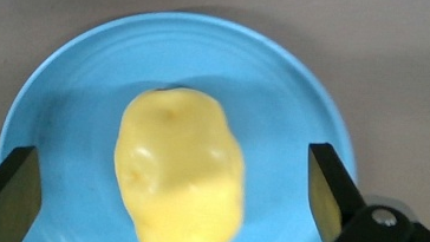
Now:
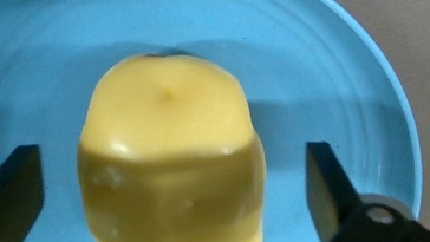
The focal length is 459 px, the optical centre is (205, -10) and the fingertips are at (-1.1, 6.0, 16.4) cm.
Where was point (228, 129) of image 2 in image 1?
[214, 137]
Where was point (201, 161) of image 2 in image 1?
[196, 157]
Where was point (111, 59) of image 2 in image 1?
[134, 93]
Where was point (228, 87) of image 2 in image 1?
[213, 109]
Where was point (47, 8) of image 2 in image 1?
[88, 61]
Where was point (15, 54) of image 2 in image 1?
[68, 93]
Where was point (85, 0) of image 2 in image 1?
[113, 54]
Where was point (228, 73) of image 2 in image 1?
[212, 99]
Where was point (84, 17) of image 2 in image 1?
[113, 66]
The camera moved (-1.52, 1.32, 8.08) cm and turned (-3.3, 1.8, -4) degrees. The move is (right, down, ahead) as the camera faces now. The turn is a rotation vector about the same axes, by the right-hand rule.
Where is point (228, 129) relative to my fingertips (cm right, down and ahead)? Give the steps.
Same point in image 1: (214, 137)
Lens distortion: small
With the camera's turn undone = (214, 137) rotated by (3.3, -1.8, 4) degrees = (190, 108)
Disparity in x = 190 − 228 = -38 px
Pixels from centre = 190 − 205 = -15 px
Depth = (focal length × move right − pixels from centre × move ahead) / disparity = (459 × (-1.52) − (-15) × 8.08) / (-38) = (-697.68 − (-121.2)) / (-38) = -576.48 / (-38) = 15.2 cm
Right of the camera = (x − centre x) × depth / focal length = (228 − 205) × 15.2 / 459 = 0.8 cm
Down from the camera = (y − centre y) × depth / focal length = (129 − (-10)) × 15.2 / 459 = 4.6 cm
Offset = (right, down, depth) − fingertips = (0.8, 4.6, 15.2) − (-1.1, 6.0, 16.4) = (1.9, -1.4, -1.2) cm
Would the fingertips close on that exact spot? maybe
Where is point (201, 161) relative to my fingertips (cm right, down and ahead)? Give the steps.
Same point in image 1: (196, 157)
Lens distortion: small
With the camera's turn undone = (196, 157) rotated by (3.3, -1.8, 4) degrees = (171, 126)
Disparity in y = 126 − 161 = -35 px
Pixels from centre = 126 − (-10) = 136 px
Depth = (focal length × move down − pixels from centre × move ahead) / disparity = (459 × 1.32 − 136 × 8.08) / (-35) = (605.88 − 1098.88) / (-35) = -493 / (-35) = 14.1 cm
Right of the camera = (x − centre x) × depth / focal length = (201 − 205) × 14.1 / 459 = -0.1 cm
Down from the camera = (y − centre y) × depth / focal length = (161 − (-10)) × 14.1 / 459 = 5.3 cm
Offset = (right, down, depth) − fingertips = (-0.1, 5.3, 14.1) − (-1.1, 6.0, 16.4) = (1.0, -0.7, -2.3) cm
Would the fingertips close on that exact spot? yes
